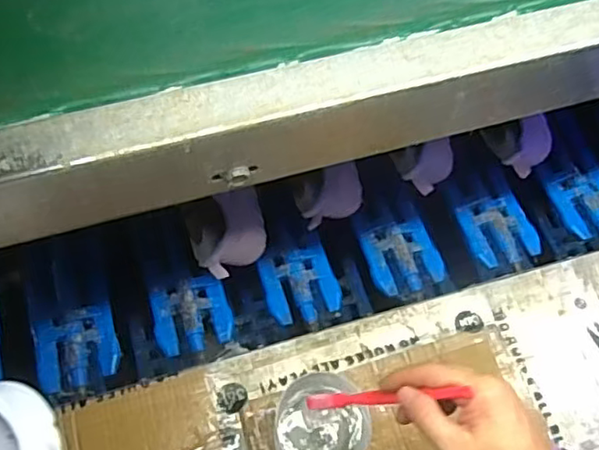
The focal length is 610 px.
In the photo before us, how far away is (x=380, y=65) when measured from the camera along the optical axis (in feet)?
1.345

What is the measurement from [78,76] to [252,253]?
0.405m

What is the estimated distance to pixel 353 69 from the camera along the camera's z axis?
0.406m

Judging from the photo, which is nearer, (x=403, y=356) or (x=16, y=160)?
(x=16, y=160)

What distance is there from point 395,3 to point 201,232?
38.8 cm

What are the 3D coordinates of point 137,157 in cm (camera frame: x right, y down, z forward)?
(-10.1, -4.2, 38.2)

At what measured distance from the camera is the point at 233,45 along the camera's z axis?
41.3 centimetres

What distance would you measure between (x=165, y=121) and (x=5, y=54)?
5.01 inches

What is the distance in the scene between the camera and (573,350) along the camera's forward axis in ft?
2.326

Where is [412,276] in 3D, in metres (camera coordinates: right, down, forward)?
(0.143, 0.066, 0.775)

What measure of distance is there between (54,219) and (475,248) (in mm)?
560

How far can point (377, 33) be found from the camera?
0.422 m

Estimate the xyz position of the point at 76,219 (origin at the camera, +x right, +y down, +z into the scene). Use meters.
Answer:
(-0.151, -0.003, 0.416)

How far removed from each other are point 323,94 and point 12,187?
202 mm

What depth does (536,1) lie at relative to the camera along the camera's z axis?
0.441 m

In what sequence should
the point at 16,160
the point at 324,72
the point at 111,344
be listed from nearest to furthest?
the point at 16,160 < the point at 324,72 < the point at 111,344

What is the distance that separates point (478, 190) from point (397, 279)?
0.178 metres

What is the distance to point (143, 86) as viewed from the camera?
0.396 metres

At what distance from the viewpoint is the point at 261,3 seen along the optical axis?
431 millimetres

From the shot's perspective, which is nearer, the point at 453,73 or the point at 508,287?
the point at 453,73

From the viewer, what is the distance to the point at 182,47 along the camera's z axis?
41.3 cm

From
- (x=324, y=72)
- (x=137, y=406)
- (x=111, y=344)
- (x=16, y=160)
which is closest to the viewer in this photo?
(x=16, y=160)
